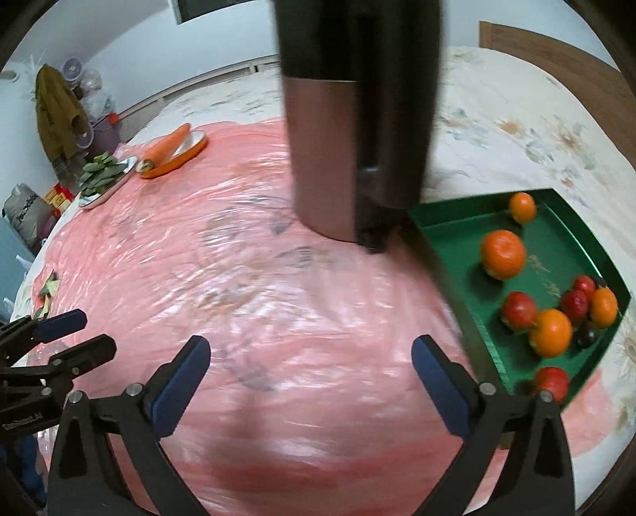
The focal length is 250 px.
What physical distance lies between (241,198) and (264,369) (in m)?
0.21

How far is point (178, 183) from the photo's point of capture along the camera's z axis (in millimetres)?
338

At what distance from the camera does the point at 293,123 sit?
18.0 centimetres

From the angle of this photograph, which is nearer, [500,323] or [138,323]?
[500,323]

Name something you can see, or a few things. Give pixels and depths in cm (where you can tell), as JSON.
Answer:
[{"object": "big orange", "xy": [503, 254], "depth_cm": 15.8}, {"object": "green tray", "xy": [557, 238]}]

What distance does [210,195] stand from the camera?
0.30m

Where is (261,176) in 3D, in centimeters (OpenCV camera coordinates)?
(-6.8, -12.1, 31.1)

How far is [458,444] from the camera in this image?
0.329 feet

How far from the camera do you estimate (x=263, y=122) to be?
0.43 m

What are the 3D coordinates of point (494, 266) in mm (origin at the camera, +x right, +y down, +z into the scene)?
(154, 0, 164)

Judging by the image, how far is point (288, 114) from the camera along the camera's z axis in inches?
7.05

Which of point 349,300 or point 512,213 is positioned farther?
point 512,213

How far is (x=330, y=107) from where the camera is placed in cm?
14.6

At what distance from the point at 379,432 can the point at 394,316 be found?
0.09 m

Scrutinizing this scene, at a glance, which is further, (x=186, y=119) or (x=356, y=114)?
(x=186, y=119)

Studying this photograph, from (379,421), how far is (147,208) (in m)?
0.39

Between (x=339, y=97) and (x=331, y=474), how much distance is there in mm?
236

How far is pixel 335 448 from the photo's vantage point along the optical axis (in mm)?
112
